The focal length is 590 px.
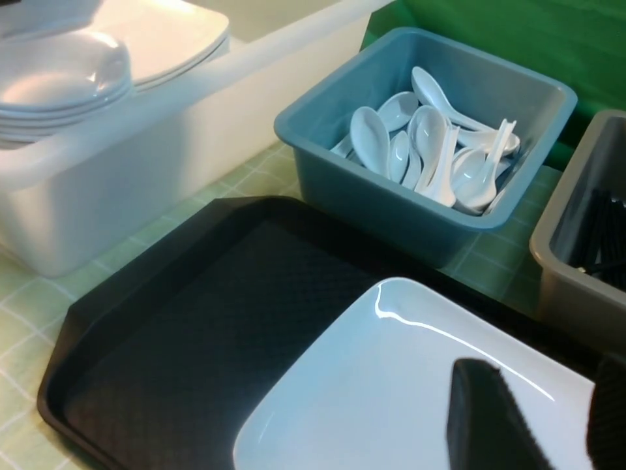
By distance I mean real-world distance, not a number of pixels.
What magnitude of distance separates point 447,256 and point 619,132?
233 mm

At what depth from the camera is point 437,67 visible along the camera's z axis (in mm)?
680

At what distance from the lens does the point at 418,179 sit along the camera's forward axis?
60.6cm

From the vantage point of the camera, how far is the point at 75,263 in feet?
1.678

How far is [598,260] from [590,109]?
168 mm

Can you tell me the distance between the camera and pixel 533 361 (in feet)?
1.506

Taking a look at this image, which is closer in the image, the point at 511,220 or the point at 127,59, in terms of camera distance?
the point at 127,59

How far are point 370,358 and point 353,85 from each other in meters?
0.294

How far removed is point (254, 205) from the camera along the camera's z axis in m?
0.569

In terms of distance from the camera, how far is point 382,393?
441 millimetres

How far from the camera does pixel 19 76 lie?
448 mm

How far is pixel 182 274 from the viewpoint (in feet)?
1.675

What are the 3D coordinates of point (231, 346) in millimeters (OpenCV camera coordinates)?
(-64, 89, 468)

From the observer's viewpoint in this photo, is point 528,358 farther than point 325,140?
No

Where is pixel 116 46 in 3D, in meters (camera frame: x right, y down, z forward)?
(-0.150, -0.144, 0.462)

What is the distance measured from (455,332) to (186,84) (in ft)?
0.957

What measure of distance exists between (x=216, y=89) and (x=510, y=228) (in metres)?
0.316

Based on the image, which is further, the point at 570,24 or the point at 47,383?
the point at 570,24

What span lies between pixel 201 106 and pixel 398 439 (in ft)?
1.015

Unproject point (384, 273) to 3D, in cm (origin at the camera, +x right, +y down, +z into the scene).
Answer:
(6.4, 3.5, 52.9)

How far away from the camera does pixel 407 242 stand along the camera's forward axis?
1.762ft
